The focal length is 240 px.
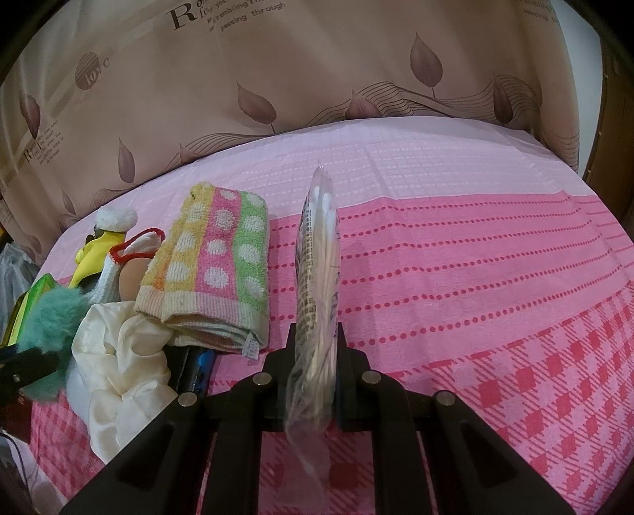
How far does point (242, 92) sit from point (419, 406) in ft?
1.27

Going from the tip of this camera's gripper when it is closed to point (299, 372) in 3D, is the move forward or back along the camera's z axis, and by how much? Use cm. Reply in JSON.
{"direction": "back", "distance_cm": 4.9}

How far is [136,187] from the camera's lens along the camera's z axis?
14.41 inches

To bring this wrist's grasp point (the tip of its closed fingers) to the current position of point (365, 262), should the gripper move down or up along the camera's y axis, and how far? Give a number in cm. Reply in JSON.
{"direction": "up", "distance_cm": 4.0}

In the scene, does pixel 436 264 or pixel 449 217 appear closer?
pixel 436 264

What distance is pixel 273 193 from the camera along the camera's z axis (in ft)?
0.75

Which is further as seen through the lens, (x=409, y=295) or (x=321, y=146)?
(x=321, y=146)

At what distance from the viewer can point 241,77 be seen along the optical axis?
251 mm

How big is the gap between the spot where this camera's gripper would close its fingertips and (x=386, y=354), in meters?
0.04

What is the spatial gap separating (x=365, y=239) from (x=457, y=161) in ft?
0.54

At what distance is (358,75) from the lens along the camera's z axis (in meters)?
0.26

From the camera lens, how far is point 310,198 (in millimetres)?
114

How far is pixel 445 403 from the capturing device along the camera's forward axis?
0.203 ft

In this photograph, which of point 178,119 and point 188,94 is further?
point 178,119

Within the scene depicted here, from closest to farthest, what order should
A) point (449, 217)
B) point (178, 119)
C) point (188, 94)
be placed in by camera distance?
point (449, 217) < point (188, 94) < point (178, 119)

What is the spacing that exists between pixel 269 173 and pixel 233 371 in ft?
0.70

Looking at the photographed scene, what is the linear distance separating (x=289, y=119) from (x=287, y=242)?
9.65 inches

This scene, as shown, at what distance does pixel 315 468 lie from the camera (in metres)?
0.08

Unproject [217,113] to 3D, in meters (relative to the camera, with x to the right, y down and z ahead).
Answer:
(-0.150, -0.237, 0.295)

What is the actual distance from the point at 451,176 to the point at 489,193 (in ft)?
0.14

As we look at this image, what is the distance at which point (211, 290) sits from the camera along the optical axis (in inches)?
4.46

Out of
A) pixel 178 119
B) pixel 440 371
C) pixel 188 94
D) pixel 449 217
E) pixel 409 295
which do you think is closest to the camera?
pixel 440 371

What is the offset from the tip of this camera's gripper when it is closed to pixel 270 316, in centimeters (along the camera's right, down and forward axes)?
(-2.9, -0.7, 1.4)

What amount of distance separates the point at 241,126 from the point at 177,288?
0.32 m

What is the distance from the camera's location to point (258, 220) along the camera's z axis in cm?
16.8

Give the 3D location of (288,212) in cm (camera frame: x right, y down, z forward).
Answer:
(-2.4, -4.7, 20.5)

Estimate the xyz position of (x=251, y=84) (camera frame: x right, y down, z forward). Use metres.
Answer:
(-0.090, -0.258, 0.263)
